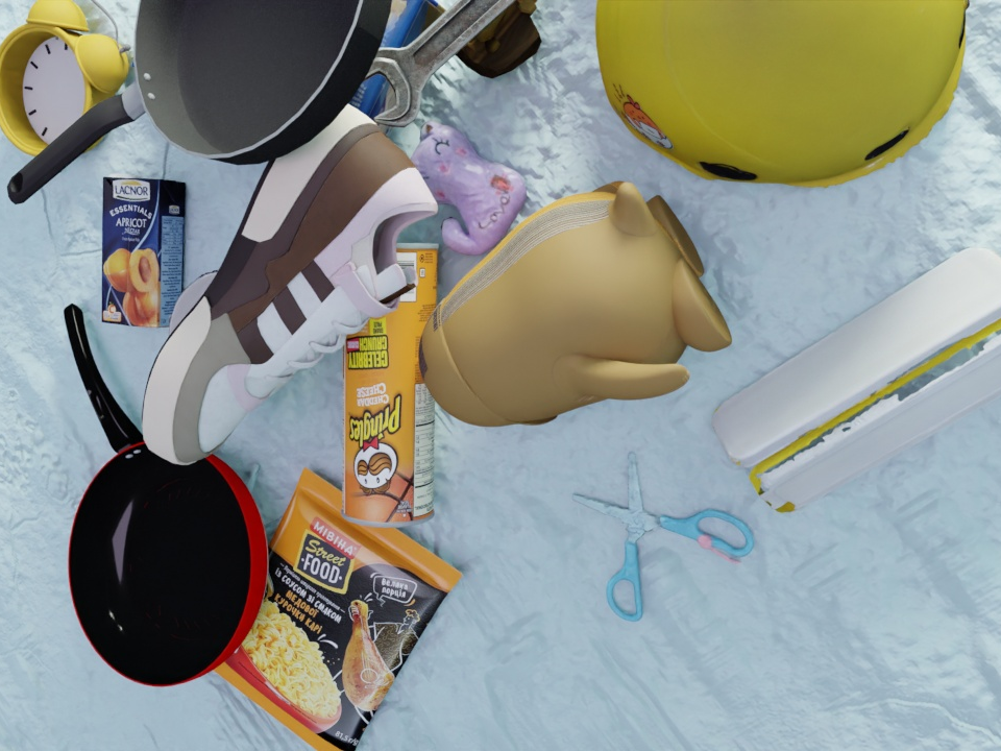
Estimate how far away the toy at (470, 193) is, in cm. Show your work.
Edges: (411, 156), (511, 226)
Physical size parallel to the image plane ≈ 9.3 cm
Size in pixels = √((511 − 411)² + (226 − 156)²) = 122 px
Focal length ≈ 960 px
Distance from the camera = focal length × physical size ÷ size in pixels = 960 × 9.3 ÷ 122 = 73.2 cm
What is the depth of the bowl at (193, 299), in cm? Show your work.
Edges: (185, 288), (267, 396)
Physical size parallel to the image plane ≈ 11.3 cm
Size in pixels = √((267 − 185)² + (396 − 288)²) = 136 px
Distance from the camera = focal length × physical size ÷ size in pixels = 960 × 11.3 ÷ 136 = 79.8 cm
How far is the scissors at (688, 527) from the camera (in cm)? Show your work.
Edges: (608, 605), (746, 523)
Physical size parallel to the image plane ≈ 12.2 cm
Size in pixels = √((746 − 608)² + (605 − 523)²) = 161 px
Distance from the camera = focal length × physical size ÷ size in pixels = 960 × 12.2 ÷ 161 = 72.7 cm
